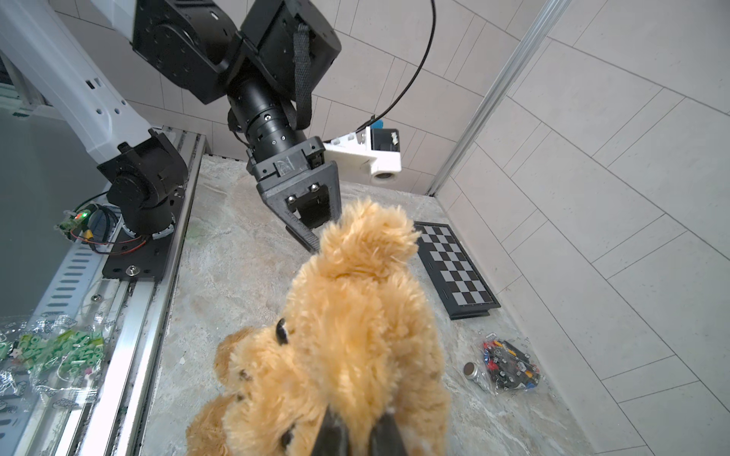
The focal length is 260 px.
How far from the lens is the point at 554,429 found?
47.7 cm

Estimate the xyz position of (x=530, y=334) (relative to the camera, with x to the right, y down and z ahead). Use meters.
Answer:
(0.430, 0.200, 0.615)

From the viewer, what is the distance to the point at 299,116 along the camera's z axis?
9.77 inches

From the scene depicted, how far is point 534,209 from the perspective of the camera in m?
0.629

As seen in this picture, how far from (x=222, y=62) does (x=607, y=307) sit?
28.19 inches

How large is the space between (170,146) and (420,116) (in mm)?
635

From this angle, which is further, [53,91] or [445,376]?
[445,376]

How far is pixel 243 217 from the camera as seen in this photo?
529mm

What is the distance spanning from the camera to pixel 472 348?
0.527 m

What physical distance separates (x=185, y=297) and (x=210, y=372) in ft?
0.384

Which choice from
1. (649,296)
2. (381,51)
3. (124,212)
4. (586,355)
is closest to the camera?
(124,212)

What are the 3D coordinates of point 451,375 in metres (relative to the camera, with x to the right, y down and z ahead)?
(0.183, 0.222, 0.469)

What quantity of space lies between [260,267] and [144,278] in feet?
0.542

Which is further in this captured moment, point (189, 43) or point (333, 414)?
point (189, 43)

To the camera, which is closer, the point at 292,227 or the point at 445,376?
the point at 292,227

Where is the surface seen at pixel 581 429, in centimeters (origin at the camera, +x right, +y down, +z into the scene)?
(46.1, 34.2, 51.0)

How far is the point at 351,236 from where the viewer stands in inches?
4.04

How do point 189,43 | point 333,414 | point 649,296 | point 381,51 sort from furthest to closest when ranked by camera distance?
point 381,51, point 649,296, point 189,43, point 333,414

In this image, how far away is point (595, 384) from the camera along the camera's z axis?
0.502 m

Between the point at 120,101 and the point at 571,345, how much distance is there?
0.859m

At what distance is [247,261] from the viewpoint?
18.39 inches

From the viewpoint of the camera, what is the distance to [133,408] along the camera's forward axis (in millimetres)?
291

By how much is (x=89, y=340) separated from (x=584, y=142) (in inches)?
35.38
